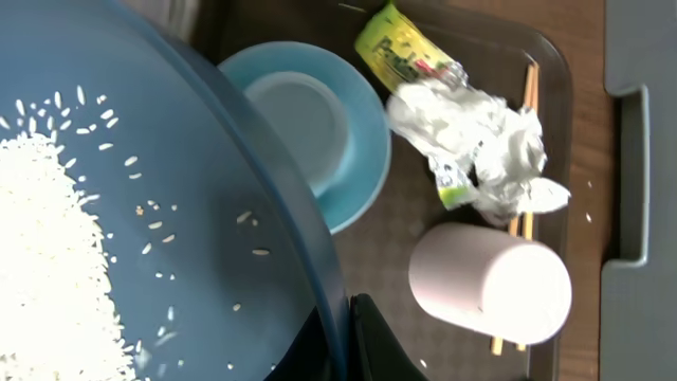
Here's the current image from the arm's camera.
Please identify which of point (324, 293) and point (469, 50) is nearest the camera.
point (324, 293)

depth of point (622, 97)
310 mm

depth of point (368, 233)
258 mm

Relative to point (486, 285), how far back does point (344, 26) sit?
79 mm

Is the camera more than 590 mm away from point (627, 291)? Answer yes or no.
no

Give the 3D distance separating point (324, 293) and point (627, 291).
324 mm

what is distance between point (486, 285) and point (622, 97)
256 mm

